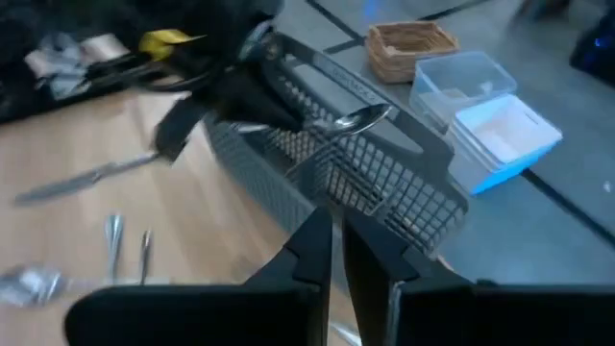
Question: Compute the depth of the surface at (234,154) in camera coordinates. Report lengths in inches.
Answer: Around 15.1 in

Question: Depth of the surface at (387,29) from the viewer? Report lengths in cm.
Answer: Around 189.1 cm

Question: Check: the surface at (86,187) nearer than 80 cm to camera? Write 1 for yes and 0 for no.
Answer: 1

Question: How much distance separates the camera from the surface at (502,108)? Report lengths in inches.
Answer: Around 55.9 in

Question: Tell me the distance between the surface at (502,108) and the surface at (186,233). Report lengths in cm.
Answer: Around 151.0 cm

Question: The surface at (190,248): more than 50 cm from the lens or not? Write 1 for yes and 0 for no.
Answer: 0

